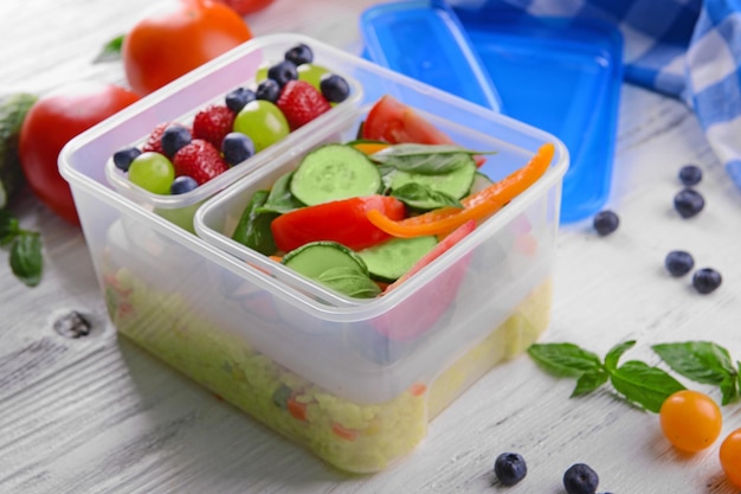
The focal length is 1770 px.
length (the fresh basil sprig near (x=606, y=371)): 73 millimetres
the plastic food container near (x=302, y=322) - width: 173 millimetres
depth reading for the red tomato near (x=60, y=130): 920 millimetres
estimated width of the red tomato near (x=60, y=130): 64 millimetres
